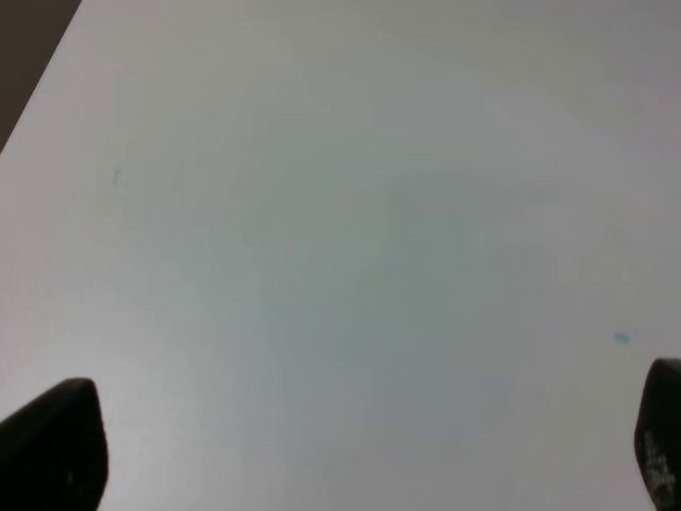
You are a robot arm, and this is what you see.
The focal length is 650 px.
What depth does the camera see the spot at pixel <328, 368> at?
a. 369 millimetres
b. 580 millimetres
c. 913 millimetres

a. 369 millimetres

Which is the far one, the spot at pixel <532, 177> or the spot at pixel <548, 418>?
a. the spot at pixel <548, 418>
b. the spot at pixel <532, 177>

b. the spot at pixel <532, 177>

What's the 3D distance the spot at pixel <548, 418> to the spot at pixel <453, 215>?
a. 143 millimetres
b. 204 millimetres

a. 143 millimetres

Camera distance of the spot at pixel <369, 230>?
a. 104 millimetres
b. 52 millimetres
c. 422 millimetres
d. 209 millimetres

c. 422 millimetres

distance from camera to the spot at pixel <168, 298>?
a. 823 millimetres
b. 1773 millimetres
c. 382 millimetres

c. 382 millimetres

